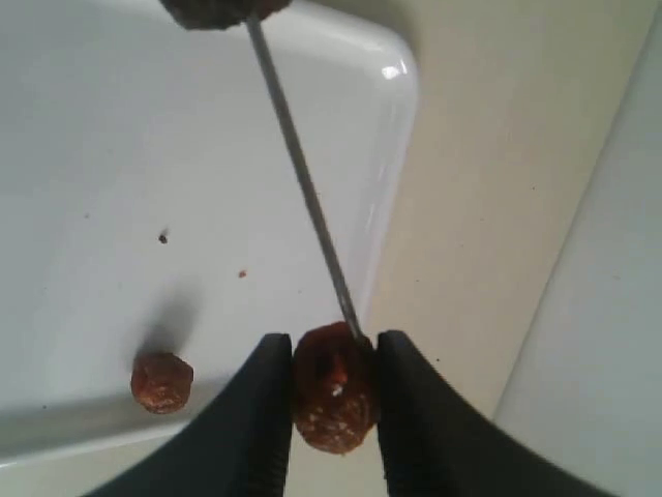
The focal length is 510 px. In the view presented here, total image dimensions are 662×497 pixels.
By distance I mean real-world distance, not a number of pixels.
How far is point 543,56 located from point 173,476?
0.310m

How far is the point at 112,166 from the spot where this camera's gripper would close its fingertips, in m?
0.122

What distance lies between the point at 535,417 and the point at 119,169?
1.142 ft

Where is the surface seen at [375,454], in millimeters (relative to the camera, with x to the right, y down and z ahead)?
(32, 157, 356)

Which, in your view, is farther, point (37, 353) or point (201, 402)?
point (201, 402)

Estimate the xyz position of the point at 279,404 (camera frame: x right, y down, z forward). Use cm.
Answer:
(-0.9, 3.3, 9.6)

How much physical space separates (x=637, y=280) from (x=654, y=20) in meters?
0.175

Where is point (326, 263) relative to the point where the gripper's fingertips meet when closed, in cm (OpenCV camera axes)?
(-0.3, -1.5, 14.0)

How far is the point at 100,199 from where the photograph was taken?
0.191 metres

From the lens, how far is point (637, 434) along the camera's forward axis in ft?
1.073

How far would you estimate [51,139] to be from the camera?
0.579 feet

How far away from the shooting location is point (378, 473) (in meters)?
0.365

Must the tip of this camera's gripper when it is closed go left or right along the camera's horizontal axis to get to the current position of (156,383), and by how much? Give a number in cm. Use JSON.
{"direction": "left", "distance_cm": 7.2}

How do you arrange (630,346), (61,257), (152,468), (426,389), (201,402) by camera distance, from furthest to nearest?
1. (630,346)
2. (201,402)
3. (61,257)
4. (426,389)
5. (152,468)

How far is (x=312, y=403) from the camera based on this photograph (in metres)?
0.107

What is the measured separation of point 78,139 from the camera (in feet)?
0.594

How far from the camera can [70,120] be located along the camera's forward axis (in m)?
0.178

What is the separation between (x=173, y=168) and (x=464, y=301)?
0.221 meters

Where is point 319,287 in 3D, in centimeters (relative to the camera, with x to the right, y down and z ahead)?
(-0.5, 3.1, 26.6)

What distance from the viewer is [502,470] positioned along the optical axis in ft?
0.215

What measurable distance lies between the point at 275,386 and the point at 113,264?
0.442ft

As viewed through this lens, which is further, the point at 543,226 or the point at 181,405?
the point at 543,226

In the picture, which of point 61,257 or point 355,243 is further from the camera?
point 355,243

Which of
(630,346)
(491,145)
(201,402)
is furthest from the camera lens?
(630,346)

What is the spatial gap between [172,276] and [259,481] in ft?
0.512

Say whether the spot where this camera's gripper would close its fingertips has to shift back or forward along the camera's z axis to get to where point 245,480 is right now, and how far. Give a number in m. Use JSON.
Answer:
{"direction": "back", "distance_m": 0.056}

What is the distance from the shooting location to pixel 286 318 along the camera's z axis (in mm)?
261
